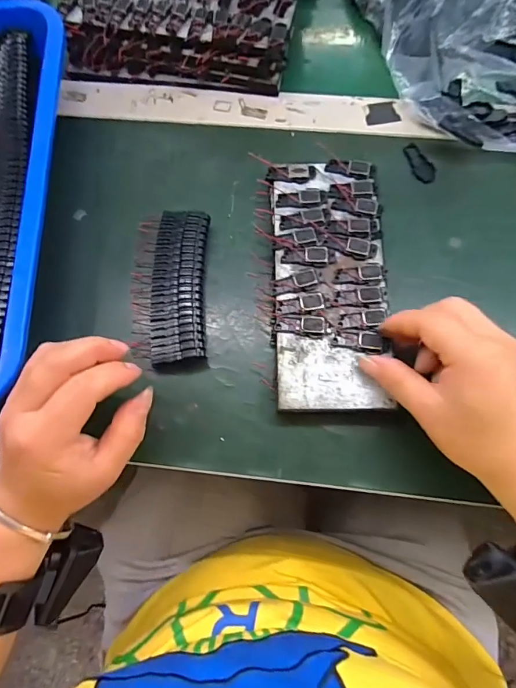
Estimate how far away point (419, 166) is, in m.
0.351
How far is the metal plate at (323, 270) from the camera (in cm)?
30.9
